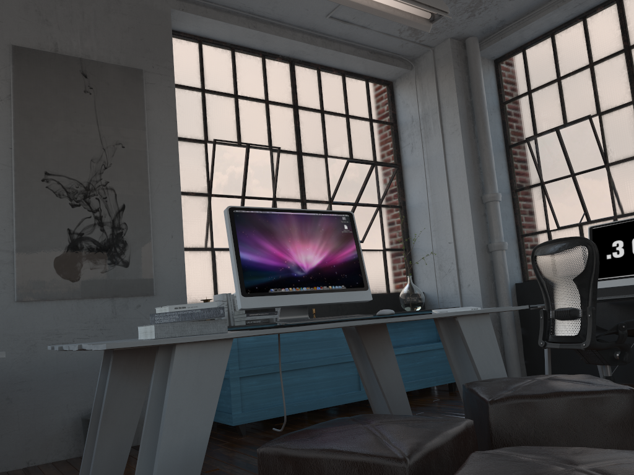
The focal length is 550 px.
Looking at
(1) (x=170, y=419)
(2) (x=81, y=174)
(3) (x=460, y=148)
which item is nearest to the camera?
(1) (x=170, y=419)

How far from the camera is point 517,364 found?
4.85 metres

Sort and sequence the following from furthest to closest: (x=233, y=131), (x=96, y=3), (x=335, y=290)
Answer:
(x=233, y=131) > (x=96, y=3) > (x=335, y=290)

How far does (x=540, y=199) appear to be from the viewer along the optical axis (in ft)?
17.0

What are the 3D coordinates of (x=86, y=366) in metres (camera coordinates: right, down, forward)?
(-1.47, 0.72, 3.49)

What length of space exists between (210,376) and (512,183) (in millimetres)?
4342

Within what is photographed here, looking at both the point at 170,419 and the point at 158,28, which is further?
the point at 158,28

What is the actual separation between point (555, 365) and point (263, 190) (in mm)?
3016

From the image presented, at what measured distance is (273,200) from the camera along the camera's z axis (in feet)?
15.9

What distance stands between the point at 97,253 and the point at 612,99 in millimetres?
4261

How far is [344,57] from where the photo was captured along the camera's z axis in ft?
17.2

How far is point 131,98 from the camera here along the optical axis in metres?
3.90

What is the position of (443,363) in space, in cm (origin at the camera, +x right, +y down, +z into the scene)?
(108, 95, 469)

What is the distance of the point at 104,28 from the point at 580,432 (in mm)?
3842

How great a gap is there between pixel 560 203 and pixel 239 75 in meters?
3.15

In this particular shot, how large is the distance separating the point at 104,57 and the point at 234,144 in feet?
3.82

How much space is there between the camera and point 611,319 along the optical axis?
4.46m

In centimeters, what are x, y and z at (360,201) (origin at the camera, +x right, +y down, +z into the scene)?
(42, -50, 537)

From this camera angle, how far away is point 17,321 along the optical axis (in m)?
3.31

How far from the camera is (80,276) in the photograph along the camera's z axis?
3530 mm

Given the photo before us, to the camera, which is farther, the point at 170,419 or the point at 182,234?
the point at 182,234

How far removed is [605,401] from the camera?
170cm

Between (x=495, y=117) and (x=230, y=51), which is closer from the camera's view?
(x=230, y=51)
